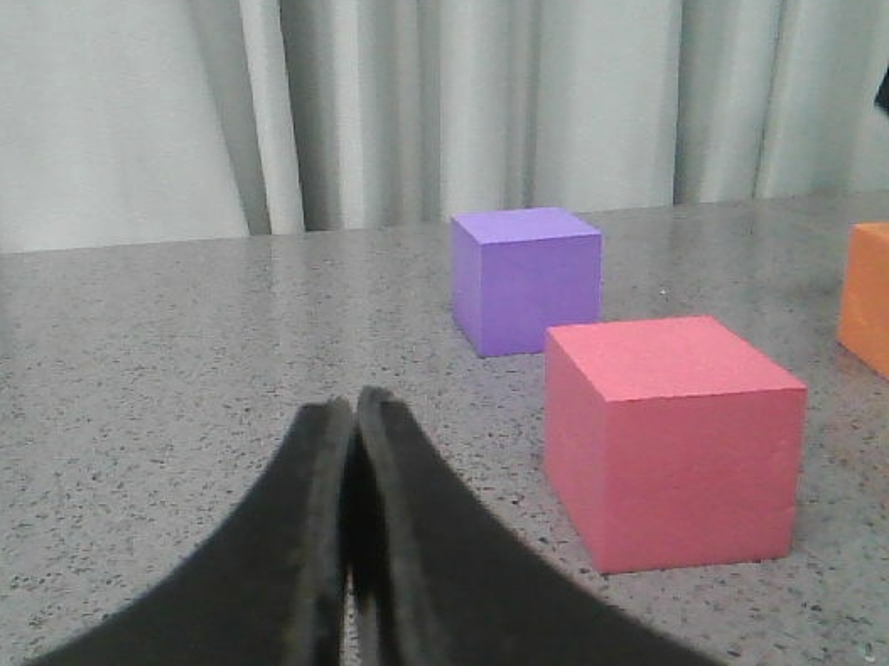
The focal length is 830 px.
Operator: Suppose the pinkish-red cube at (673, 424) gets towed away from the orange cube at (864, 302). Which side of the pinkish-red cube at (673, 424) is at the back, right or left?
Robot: right
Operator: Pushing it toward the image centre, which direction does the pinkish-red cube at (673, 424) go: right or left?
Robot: left
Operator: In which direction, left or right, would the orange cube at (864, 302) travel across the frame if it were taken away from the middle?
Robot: right
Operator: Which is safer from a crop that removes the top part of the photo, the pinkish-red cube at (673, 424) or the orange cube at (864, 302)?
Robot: the pinkish-red cube
